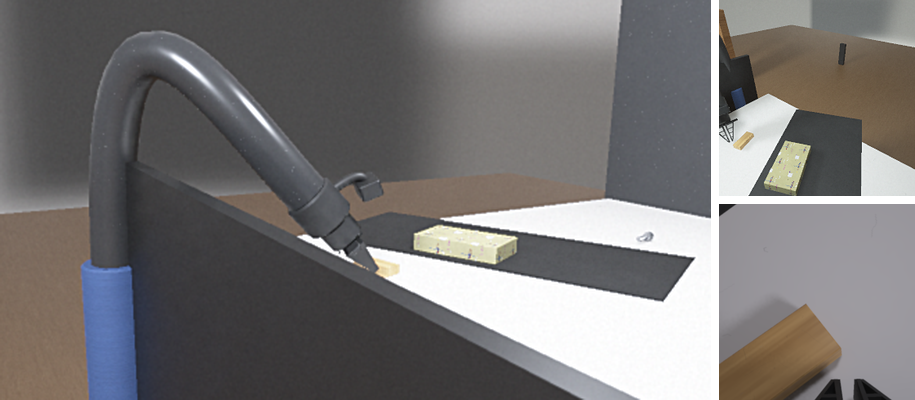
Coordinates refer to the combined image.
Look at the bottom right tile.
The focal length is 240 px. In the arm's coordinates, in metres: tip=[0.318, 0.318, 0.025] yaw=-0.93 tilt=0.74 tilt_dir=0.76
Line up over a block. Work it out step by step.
Block: at (763, 373)
Going straight down, the gripper lands at: (846, 391)
Offset right in the image ≈ -0.038 m
Offset up in the image ≈ 0.007 m
Image right, in the arm's axes = (cos(yaw), sin(yaw)) = (cos(-0.93), sin(-0.93)) = (0.598, -0.802)
Image up, in the arm's axes = (-sin(yaw), cos(yaw)) = (0.802, 0.598)
Move = offset right * image right + offset up * image up = -0.038 * (0.598, -0.802) + 0.007 * (0.802, 0.598) = (-0.017, 0.035) m
Target = tip + move = (0.318, 0.318) + (-0.017, 0.035) = (0.301, 0.353) m
Distance to move = sqrt((-0.017)^2 + 0.035^2) = 0.039 m
Lined up before moving (within 0.02 m)? 0.039 >= 0.02, so no
